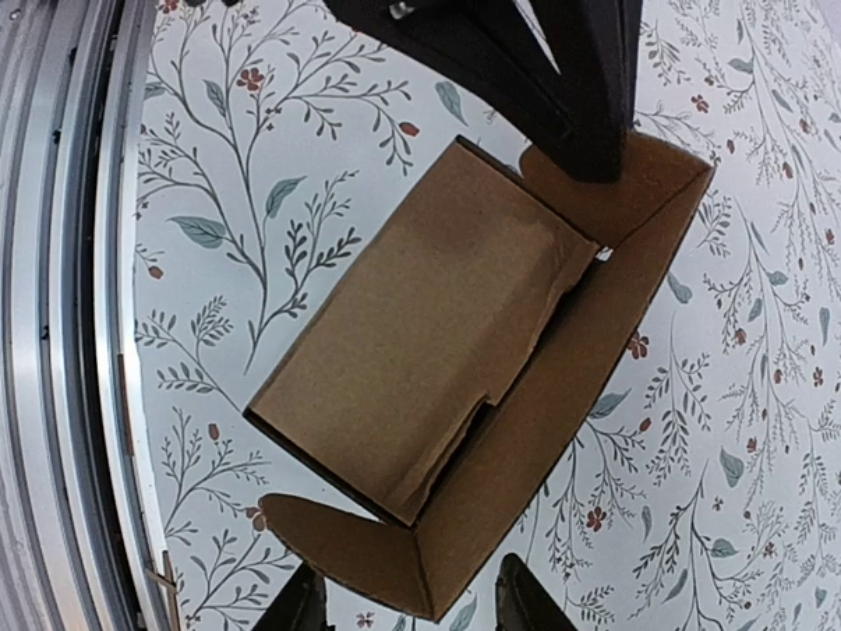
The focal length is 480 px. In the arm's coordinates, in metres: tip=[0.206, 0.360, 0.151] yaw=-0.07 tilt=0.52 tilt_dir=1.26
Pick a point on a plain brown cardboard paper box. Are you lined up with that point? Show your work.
Plain brown cardboard paper box: pixel (410, 552)
Going straight down, the gripper lands at: (411, 578)
Gap right in the image: about 0.002 m
Gap up in the image: about 0.000 m
Image right, in the arm's axes = (cos(yaw), sin(yaw)) = (cos(-0.07), sin(-0.07)) = (0.998, -0.070)
Image up, in the arm's axes = (-sin(yaw), cos(yaw)) = (0.070, 0.998)
Move = gap right * image right + gap up * image up = 0.002 * (0.998, -0.070) + 0.000 * (0.070, 0.998) = (0.002, 0.000) m
Target = tip + move = (0.206, 0.360) + (0.002, 0.000) = (0.208, 0.360) m
Length of the move = sqrt(0.002^2 + 0.000^2) = 0.002 m
Lined up (within 0.02 m)? 0.002 < 0.02, so yes
